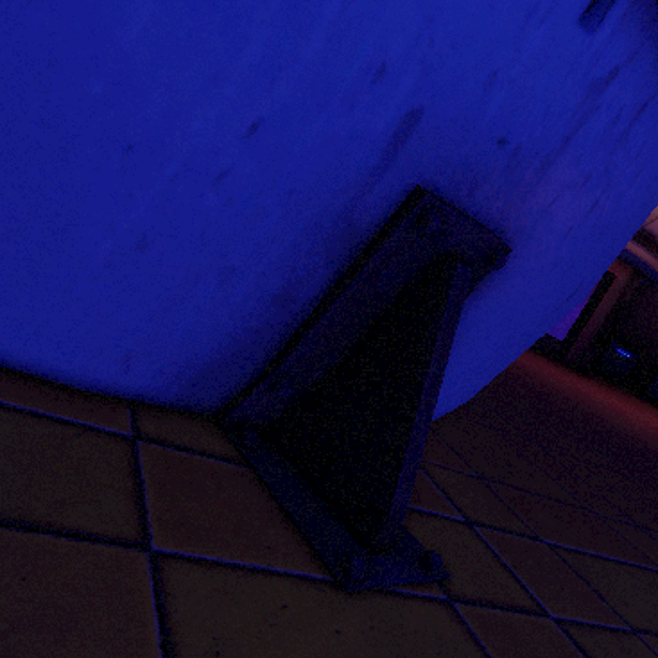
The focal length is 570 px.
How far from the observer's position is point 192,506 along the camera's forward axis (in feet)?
4.66

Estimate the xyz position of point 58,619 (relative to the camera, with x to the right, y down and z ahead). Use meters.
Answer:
(-0.46, 0.49, 0.94)

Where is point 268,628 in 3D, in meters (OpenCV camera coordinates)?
(-0.13, 0.61, 1.17)

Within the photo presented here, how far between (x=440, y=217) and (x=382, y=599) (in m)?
1.00

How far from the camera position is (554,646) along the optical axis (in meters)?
1.70

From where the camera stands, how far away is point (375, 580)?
1514 millimetres

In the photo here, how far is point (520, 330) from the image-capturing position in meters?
2.57

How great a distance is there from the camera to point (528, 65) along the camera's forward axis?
1.51 meters

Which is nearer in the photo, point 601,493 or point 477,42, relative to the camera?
point 477,42

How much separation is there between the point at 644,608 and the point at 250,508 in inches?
68.0

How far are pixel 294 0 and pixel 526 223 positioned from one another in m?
1.06

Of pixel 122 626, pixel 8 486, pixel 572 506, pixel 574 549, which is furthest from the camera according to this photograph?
pixel 572 506

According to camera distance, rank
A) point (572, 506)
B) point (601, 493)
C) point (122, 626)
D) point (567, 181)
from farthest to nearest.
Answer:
point (601, 493)
point (572, 506)
point (567, 181)
point (122, 626)

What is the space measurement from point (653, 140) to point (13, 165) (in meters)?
2.05

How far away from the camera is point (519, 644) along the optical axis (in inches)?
63.4

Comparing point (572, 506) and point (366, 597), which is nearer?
point (366, 597)

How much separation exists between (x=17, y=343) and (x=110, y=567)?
0.72 meters

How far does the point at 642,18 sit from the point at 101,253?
160 cm

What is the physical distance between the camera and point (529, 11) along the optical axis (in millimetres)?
1431

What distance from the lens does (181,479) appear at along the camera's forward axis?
151 cm

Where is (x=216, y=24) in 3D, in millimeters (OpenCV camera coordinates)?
(-232, -615, 1136)

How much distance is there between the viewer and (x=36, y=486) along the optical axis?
1.19 metres

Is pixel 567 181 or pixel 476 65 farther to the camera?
pixel 567 181
